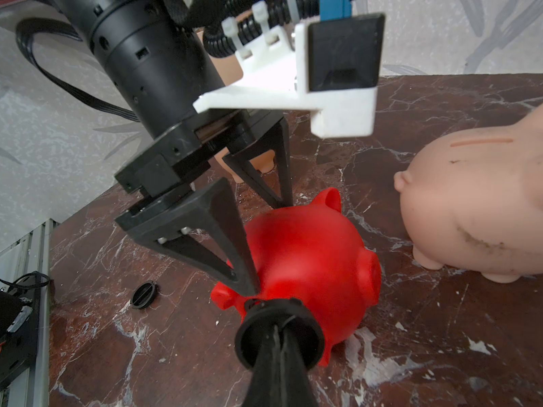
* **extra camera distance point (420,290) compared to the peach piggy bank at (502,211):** 61mm
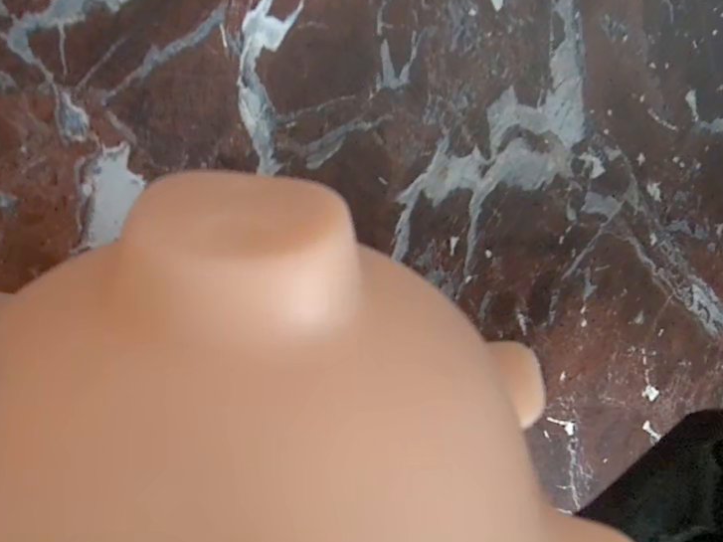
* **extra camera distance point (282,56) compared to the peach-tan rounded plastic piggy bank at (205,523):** 106mm
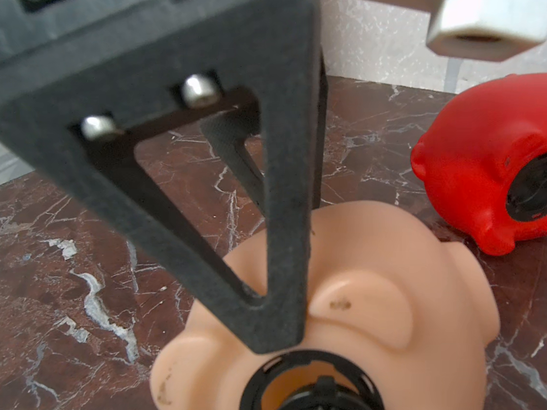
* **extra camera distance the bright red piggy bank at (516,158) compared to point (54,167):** 87mm
